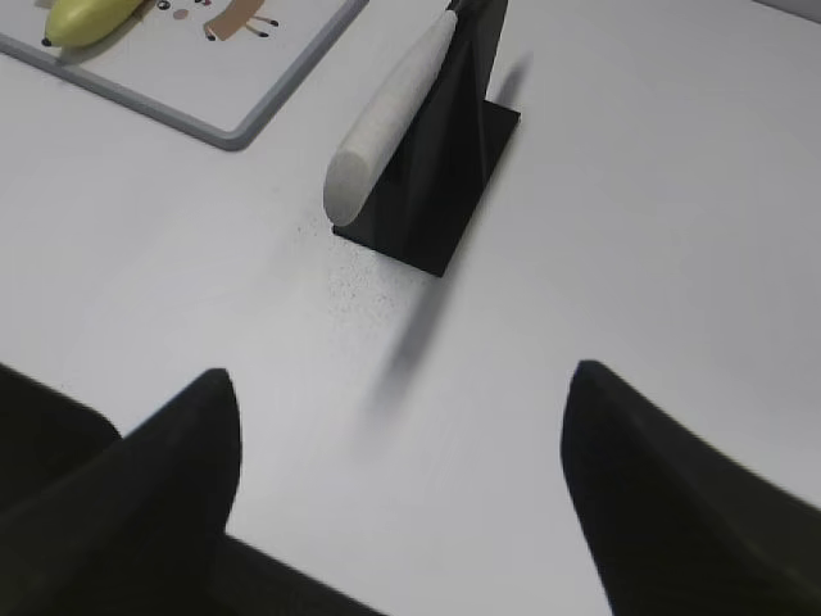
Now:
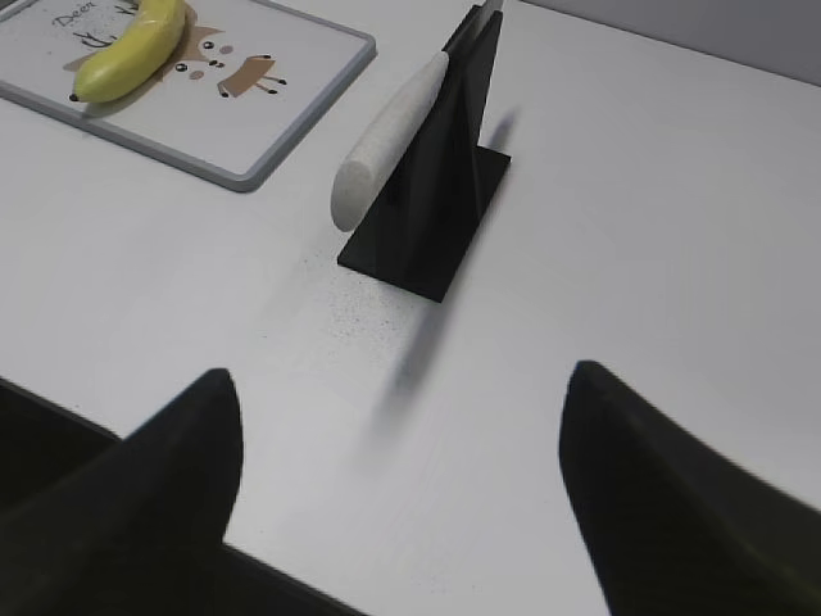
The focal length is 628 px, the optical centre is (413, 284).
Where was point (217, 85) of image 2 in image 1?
[203, 26]
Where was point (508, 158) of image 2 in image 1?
[517, 115]
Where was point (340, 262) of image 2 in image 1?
[336, 231]
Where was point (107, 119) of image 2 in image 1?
[84, 66]
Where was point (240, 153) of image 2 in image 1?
[230, 108]
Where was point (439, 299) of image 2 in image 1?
[440, 273]
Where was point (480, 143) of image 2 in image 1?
[488, 97]
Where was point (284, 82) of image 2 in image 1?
[275, 23]
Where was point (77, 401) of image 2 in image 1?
[63, 380]
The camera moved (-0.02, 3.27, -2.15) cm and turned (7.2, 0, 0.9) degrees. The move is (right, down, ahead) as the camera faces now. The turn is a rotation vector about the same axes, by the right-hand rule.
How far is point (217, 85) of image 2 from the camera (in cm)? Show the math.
In image 1: (203, 26)
Lens distortion: small
Corrected for the turn = (203, 26) rotated by (-7.2, 0, -0.9) degrees = (208, 117)
Disparity in y = 117 - 85 = 32 px
Pixels from centre = 117 - 284 = -167 px
Depth = (focal length * move down - pixels from centre * move ahead) / disparity = (628 * 3.27 - (-167) * (-2.15)) / 32 = (2053.56 - 359.05) / 32 = 1694.51 / 32 = 53.0 cm
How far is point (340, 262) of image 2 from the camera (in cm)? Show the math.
In image 1: (336, 231)
Lens distortion: small
Corrected for the turn = (336, 231) rotated by (-7.2, 0, -0.9) degrees = (336, 311)
Disparity in y = 311 - 262 = 49 px
Pixels from centre = 311 - 284 = 27 px
Depth = (focal length * move down - pixels from centre * move ahead) / disparity = (628 * 3.27 - 27 * (-2.15)) / 49 = (2053.56 - (-58.05)) / 49 = 2111.61 / 49 = 43.1 cm
